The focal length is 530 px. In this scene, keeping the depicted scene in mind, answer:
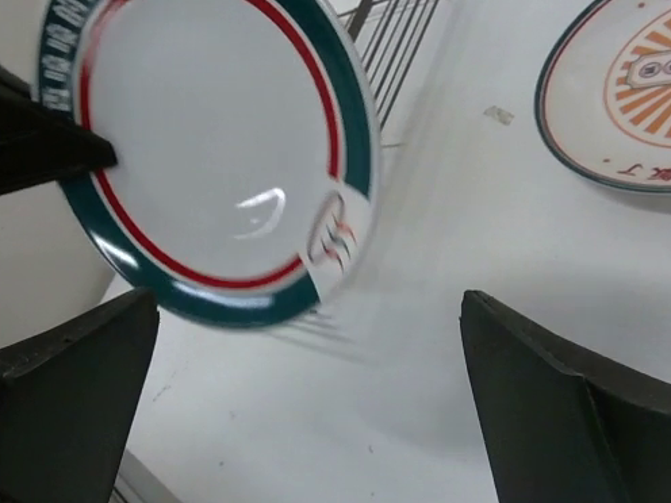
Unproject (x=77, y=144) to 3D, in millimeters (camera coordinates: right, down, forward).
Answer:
(-122, -51, 247)

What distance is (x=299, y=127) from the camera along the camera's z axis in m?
0.198

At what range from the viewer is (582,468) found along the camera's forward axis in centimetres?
8.0

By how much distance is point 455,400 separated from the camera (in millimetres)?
335

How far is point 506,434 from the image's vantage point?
11.3 cm

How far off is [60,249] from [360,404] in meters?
0.547

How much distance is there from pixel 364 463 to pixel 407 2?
0.487 meters

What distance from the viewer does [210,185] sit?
0.760 ft

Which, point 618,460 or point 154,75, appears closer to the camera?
point 618,460

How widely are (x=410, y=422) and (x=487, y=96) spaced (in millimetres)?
269

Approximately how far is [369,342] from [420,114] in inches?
8.65

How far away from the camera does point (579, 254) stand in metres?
0.326

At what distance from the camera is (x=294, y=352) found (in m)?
0.450

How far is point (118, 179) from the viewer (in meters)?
0.256

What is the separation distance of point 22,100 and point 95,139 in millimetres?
37

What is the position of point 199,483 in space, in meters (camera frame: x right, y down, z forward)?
(-0.115, 0.195, 0.450)

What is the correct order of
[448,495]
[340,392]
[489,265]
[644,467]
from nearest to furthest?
[644,467] < [448,495] < [489,265] < [340,392]

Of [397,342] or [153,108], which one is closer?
[153,108]

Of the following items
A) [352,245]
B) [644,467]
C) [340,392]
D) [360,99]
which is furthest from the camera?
[340,392]

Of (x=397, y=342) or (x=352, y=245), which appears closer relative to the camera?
(x=352, y=245)

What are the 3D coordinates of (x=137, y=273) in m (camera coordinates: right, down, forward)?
(-0.099, 0.011, 0.264)

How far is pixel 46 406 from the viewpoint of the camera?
0.301 feet

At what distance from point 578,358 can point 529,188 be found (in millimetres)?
299
